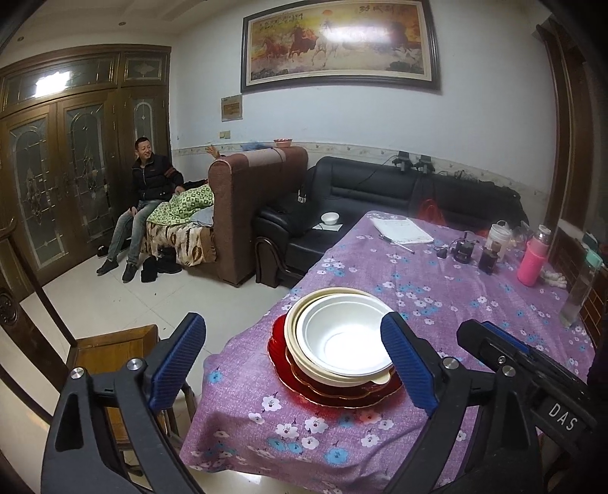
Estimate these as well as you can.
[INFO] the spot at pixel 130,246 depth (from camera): 180.5 centimetres
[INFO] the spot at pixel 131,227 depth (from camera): 196.0 centimetres
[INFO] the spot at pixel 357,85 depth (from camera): 153.8 centimetres
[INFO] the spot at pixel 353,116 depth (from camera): 168.4 centimetres
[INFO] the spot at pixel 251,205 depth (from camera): 151.0 centimetres
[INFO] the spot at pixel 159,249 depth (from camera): 191.0 centimetres
